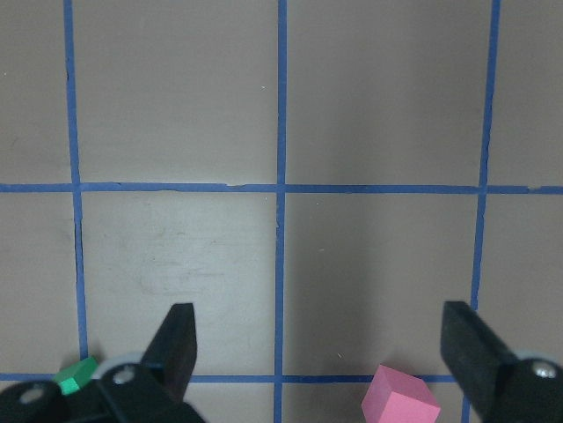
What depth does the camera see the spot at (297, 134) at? 0.475 meters
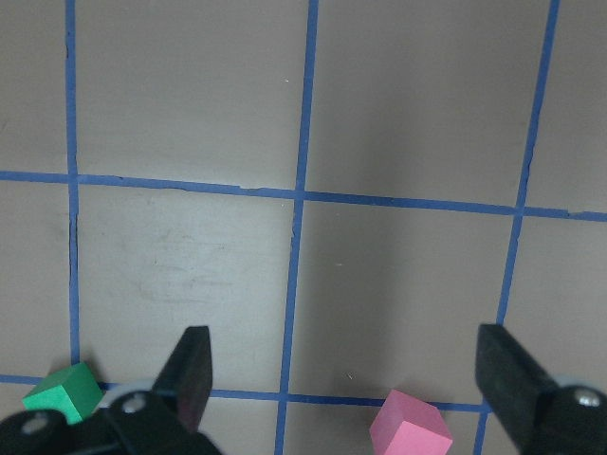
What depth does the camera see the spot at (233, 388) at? 0.511 meters
